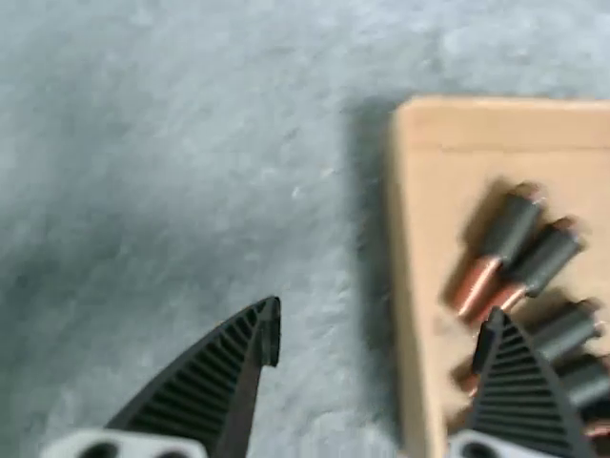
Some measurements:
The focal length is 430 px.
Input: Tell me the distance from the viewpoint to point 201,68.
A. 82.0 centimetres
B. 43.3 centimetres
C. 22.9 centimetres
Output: C.
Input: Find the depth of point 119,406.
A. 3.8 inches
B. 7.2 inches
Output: B.
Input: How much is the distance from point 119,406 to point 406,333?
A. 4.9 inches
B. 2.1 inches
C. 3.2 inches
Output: A.
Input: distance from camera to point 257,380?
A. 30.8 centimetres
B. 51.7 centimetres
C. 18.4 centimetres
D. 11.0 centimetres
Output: D.
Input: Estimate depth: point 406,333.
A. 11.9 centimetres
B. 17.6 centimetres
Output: B.
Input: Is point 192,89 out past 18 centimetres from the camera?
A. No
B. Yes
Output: B.
